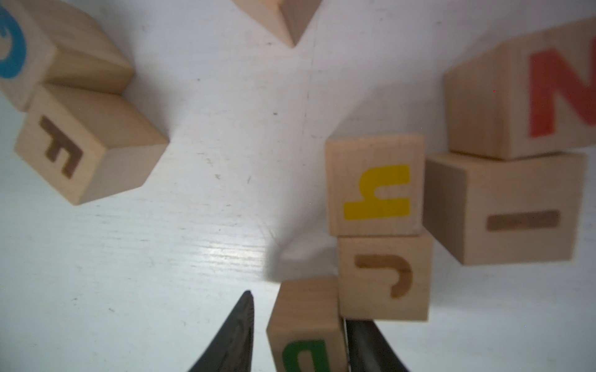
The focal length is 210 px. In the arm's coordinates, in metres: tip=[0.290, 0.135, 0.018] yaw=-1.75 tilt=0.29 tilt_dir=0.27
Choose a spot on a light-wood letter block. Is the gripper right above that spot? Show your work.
Light-wood letter block: pixel (305, 328)
Where the gripper would land: (301, 303)
Gap right in the image ≈ 0.004 m
Gap up in the image ≈ 0.008 m (as if seen from straight overhead; perspective puts the point's pixel below the landing spot)
Image right, in the arm's axes = (cos(yaw), sin(yaw)) = (cos(-1.75), sin(-1.75)) = (-0.178, -0.984)
Image up, in the arm's axes = (-sin(yaw), cos(yaw)) = (0.984, -0.178)
Move = gap right × image right + gap up × image up = 0.004 × (-0.178, -0.984) + 0.008 × (0.984, -0.178) = (0.007, -0.005) m
Goal = tip + move = (0.290, 0.135) + (0.007, -0.005) = (0.297, 0.130) m
Distance to move = √(0.007² + (-0.005)²) = 0.009 m
Lined up (within 0.02 m)? 0.009 < 0.02, so yes
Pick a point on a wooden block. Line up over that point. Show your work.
Wooden block: pixel (520, 95)
Where the gripper would land: (301, 303)
Gap right in the image ≈ 0.060 m
Gap up in the image ≈ 0.080 m
Image right, in the arm's axes = (cos(yaw), sin(yaw)) = (cos(-1.75), sin(-1.75)) = (-0.178, -0.984)
Image up, in the arm's axes = (-sin(yaw), cos(yaw)) = (0.984, -0.178)
Move = gap right × image right + gap up × image up = 0.060 × (-0.178, -0.984) + 0.080 × (0.984, -0.178) = (0.068, -0.073) m
Goal = tip + move = (0.290, 0.135) + (0.068, -0.073) = (0.358, 0.062) m
Distance to move = √(0.068² + (-0.073)²) = 0.100 m
Already lined up (within 0.02 m)? 0.100 ≥ 0.02, so no
